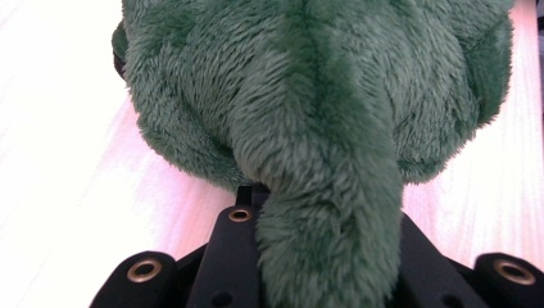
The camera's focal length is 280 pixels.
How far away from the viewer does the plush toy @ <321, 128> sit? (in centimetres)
6.4 cm

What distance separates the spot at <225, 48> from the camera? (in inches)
2.9 in

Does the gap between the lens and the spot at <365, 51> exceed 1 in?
yes

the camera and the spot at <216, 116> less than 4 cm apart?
no

